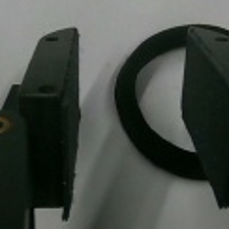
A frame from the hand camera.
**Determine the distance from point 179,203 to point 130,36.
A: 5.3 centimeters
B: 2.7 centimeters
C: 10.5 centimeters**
A

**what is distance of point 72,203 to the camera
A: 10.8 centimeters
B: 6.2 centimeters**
A

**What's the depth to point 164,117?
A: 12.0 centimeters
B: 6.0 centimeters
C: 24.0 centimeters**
A

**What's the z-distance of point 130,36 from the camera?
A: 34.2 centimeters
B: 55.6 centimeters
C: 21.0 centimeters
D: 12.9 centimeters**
D

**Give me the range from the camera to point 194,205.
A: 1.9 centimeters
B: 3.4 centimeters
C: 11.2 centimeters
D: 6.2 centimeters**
C

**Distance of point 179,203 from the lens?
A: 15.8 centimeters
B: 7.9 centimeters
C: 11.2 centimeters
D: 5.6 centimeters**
C

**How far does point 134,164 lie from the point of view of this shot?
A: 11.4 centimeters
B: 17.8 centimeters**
A

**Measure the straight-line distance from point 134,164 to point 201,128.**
2.7 centimeters

